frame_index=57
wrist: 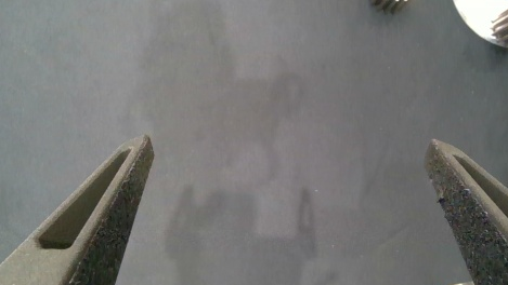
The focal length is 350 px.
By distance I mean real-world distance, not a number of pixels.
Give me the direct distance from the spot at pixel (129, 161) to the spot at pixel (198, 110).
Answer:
22.5cm
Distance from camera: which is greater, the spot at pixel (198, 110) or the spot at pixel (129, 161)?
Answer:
The spot at pixel (198, 110)
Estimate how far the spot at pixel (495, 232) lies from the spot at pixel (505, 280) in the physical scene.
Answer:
1.1cm
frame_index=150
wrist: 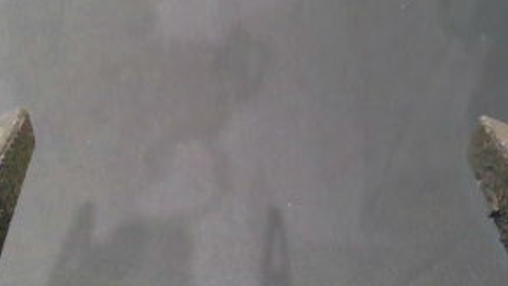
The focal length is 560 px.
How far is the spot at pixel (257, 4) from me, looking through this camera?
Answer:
33.9cm
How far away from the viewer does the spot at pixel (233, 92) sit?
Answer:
33.0cm
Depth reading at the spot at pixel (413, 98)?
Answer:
35.2cm
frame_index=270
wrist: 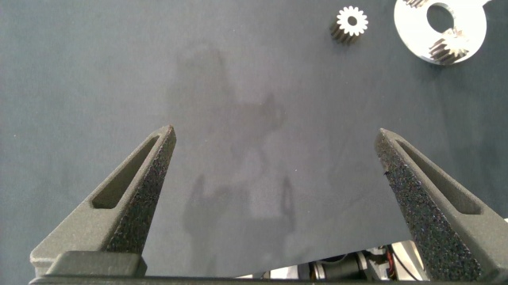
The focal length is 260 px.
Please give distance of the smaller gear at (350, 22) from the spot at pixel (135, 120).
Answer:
31.1cm
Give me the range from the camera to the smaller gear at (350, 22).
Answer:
35.0cm
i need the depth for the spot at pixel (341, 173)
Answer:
33.3cm
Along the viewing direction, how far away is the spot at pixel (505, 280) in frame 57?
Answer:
8.0cm
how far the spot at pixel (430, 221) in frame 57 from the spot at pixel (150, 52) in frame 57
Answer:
31.3cm
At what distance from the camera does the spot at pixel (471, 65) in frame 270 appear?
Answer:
37.9cm
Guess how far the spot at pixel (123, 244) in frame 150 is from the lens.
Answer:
30.7cm
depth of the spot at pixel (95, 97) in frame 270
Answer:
31.3cm
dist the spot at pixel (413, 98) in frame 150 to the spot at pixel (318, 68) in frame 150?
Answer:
6.2cm
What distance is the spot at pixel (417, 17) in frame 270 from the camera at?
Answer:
37.5cm
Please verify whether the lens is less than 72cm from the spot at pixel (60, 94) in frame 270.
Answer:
Yes
